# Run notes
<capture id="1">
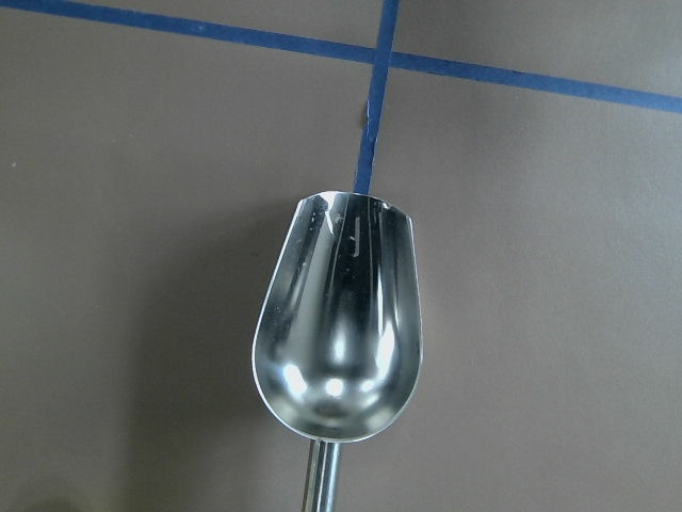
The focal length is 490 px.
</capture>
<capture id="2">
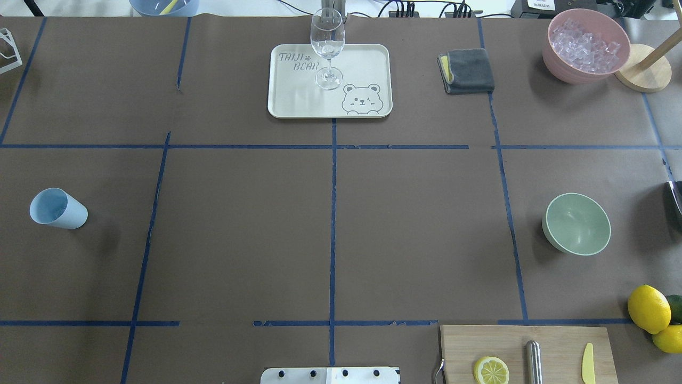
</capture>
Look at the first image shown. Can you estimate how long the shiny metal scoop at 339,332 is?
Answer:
Roughly 0.146 metres
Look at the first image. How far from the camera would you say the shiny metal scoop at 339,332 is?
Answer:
Roughly 0.292 metres
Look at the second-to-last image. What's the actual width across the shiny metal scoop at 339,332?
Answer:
Roughly 0.098 metres
